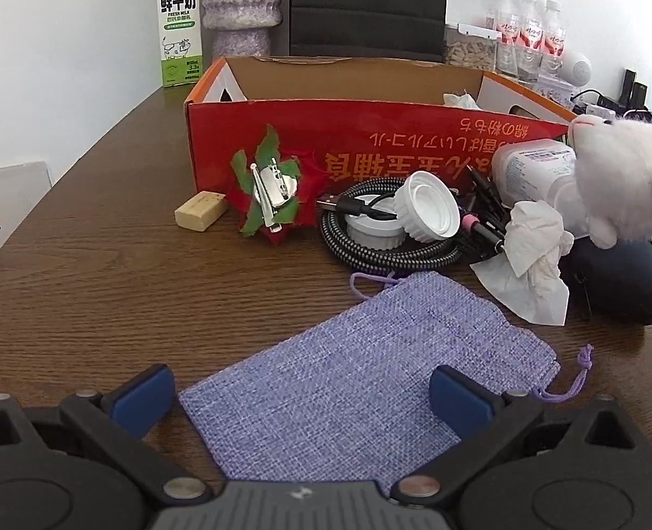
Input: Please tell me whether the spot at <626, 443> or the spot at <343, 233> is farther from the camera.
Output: the spot at <343, 233>
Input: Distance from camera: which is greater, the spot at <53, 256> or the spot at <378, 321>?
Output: the spot at <53, 256>
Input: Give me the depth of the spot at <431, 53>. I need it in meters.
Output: 0.601 metres
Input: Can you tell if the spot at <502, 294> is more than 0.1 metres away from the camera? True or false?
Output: true
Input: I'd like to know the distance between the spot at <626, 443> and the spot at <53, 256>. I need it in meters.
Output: 0.294 metres
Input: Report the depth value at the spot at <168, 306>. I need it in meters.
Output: 0.190 metres
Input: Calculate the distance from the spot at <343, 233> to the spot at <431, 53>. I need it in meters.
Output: 0.534 metres
